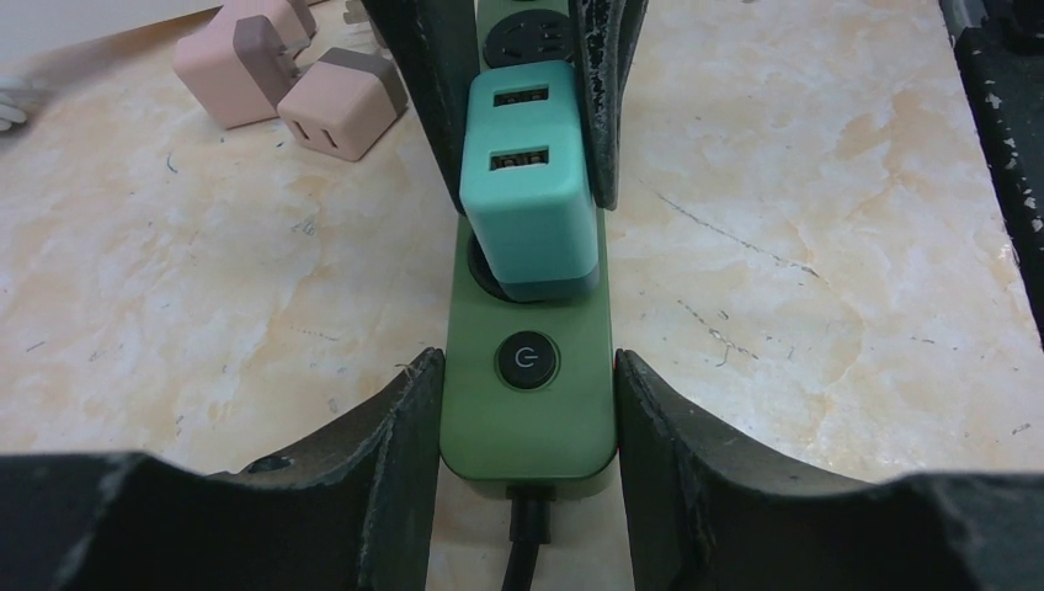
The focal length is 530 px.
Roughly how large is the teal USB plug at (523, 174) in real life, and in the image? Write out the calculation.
Real span ~ 5.5 cm
Edge pixels: (506, 68), (544, 299)
Apparent span = sqrt((544 - 506)**2 + (299 - 68)**2) = 234 px
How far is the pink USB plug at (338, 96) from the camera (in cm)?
24.0
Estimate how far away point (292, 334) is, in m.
0.202
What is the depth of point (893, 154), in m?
0.207
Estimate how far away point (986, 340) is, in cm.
16.4
